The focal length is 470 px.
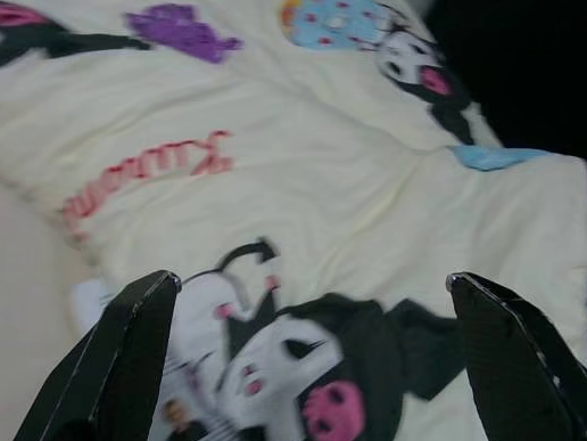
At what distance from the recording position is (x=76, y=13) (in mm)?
463

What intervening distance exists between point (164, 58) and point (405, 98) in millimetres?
267

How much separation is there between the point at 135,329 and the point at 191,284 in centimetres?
24.8

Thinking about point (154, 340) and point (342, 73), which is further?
point (342, 73)

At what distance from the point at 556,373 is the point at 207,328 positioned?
0.868ft

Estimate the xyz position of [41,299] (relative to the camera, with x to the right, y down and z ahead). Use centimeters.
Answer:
(-19.1, 5.9, 34.8)

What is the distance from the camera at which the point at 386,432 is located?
11.13 inches

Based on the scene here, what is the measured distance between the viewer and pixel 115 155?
0.362 metres

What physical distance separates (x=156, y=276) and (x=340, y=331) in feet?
0.709

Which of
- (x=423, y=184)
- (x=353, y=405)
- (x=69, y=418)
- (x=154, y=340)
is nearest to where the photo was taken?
(x=69, y=418)

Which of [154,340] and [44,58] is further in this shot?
[44,58]

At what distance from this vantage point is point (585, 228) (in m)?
0.372

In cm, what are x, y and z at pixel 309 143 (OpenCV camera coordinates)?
(1.4, -6.6, 40.0)

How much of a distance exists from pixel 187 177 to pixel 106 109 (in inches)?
3.50

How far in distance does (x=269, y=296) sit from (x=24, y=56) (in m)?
0.282

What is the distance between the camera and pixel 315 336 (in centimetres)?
30.4

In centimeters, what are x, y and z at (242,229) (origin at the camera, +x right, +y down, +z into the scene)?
(-3.8, 0.7, 34.6)

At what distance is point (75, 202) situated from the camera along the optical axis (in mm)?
359

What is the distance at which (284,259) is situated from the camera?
1.110 feet

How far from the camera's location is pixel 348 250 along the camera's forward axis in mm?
349

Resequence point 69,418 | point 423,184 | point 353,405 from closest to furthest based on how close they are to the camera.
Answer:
point 69,418 → point 353,405 → point 423,184

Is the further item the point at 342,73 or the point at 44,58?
the point at 342,73

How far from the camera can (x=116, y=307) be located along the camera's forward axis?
0.287 ft
